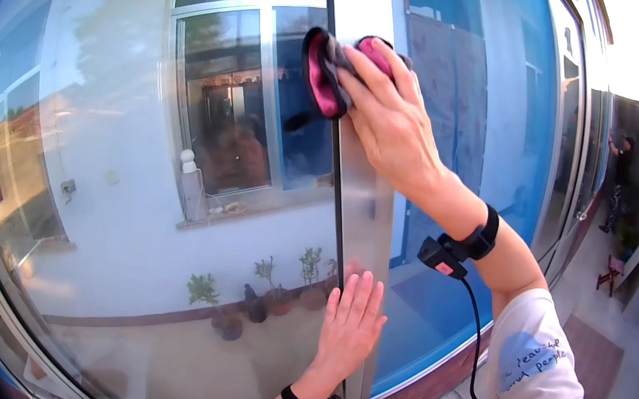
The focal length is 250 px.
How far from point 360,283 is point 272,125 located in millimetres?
1326

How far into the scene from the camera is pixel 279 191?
1555mm

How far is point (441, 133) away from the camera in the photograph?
182.1cm

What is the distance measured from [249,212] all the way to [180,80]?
35.58 inches

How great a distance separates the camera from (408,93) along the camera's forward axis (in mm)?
210

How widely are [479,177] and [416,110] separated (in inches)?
103.28

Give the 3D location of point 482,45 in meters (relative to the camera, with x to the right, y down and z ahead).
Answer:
(1.579, -1.489, 1.711)

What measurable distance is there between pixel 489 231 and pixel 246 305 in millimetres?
1626

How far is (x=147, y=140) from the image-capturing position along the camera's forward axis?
6.543ft

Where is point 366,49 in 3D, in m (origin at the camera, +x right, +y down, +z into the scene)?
(0.045, -0.146, 0.210)

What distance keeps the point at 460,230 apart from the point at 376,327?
0.637 feet

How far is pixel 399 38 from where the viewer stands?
139.3cm

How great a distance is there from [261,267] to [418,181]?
5.050 ft

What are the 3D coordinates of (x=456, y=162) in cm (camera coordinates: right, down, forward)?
(121.6, -32.1, 197.0)

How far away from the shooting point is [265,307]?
1608 mm

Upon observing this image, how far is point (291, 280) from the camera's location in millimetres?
1690

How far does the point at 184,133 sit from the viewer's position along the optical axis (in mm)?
1309

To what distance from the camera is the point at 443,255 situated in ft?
0.84
